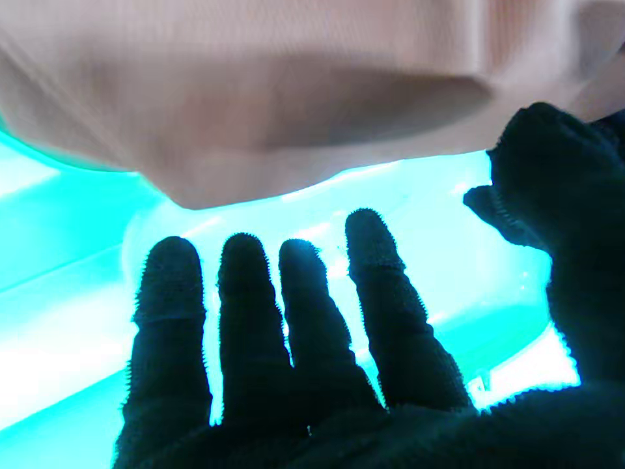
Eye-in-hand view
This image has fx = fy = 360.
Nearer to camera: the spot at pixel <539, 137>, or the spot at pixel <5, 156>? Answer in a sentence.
Of the spot at pixel <539, 137> and the spot at pixel <5, 156>, the shallower in depth is the spot at pixel <539, 137>.
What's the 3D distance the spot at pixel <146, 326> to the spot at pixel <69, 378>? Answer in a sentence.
Going straight from the spot at pixel <146, 326> to the spot at pixel <69, 378> covers 187 mm.
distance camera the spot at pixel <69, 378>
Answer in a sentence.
The estimated depth of the spot at pixel <69, 378> from the camera is 237 mm.
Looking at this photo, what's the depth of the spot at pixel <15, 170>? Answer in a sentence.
The spot at pixel <15, 170> has a depth from the camera of 252 mm.
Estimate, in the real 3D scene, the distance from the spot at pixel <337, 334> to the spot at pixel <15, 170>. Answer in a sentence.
As the crow flies, the spot at pixel <337, 334> to the spot at pixel <15, 170> is 265 mm.
